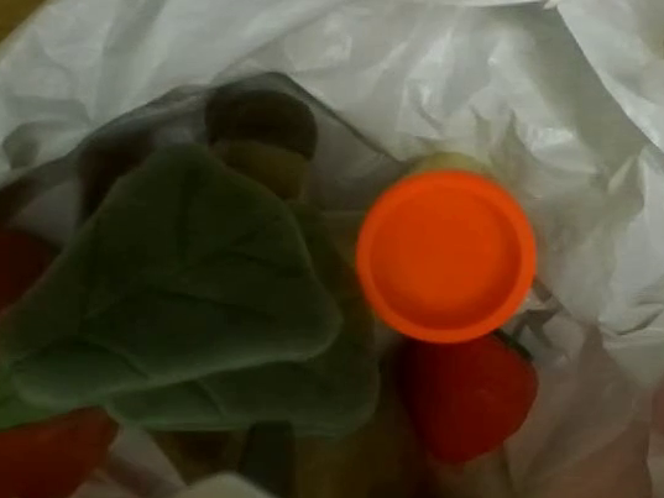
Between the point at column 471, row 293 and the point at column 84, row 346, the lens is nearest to the point at column 84, row 346.
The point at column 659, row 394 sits 29 cm from the camera.
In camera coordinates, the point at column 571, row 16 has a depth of 26 cm.
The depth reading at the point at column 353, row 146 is 30 cm.
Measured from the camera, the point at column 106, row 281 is 22 cm away.
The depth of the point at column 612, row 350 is 30 cm.
